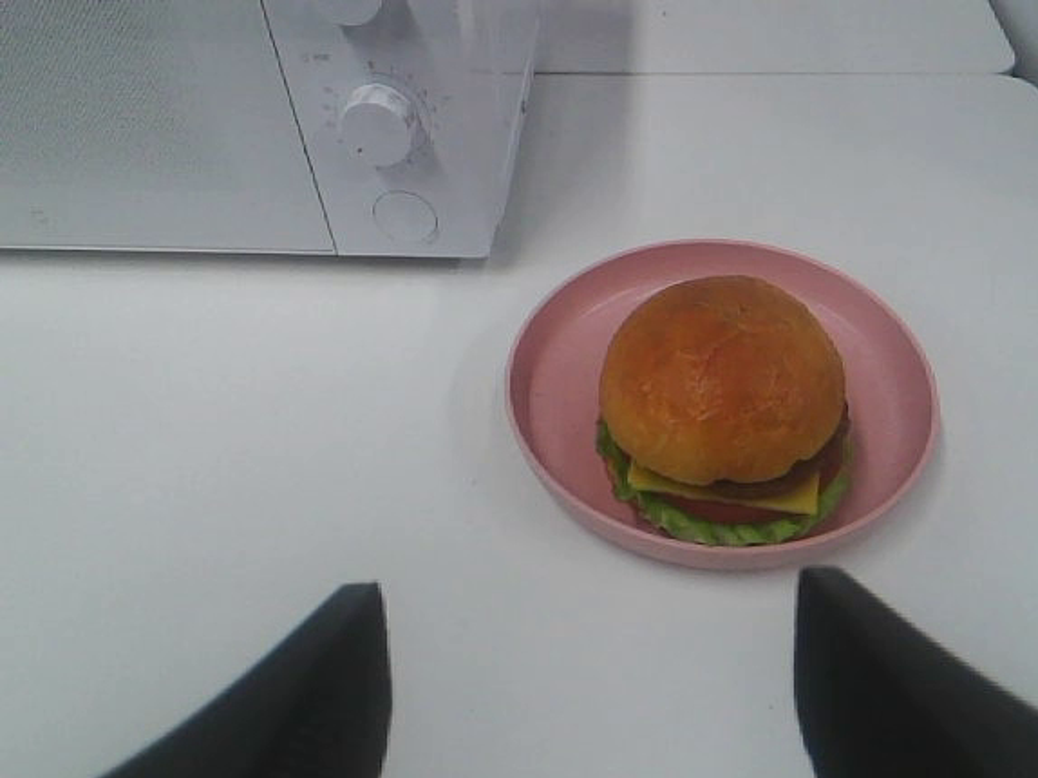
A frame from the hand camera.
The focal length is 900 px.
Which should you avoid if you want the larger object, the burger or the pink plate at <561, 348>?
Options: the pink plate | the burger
the burger
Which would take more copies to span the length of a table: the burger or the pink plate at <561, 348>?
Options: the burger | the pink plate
the burger
